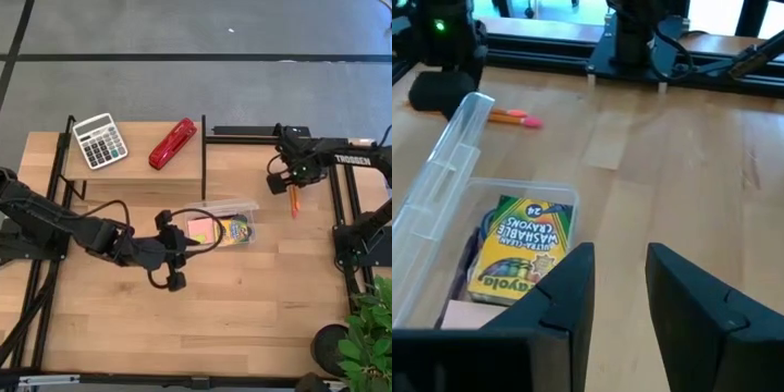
How far do I shift left or right to line up with the yellow-green crayon box at 519,246 in inches?

left by 2.7

I need the approach-axis distance from the fingertips to the yellow-green crayon box at 519,246. Give it in inches. Just the number.

7.1

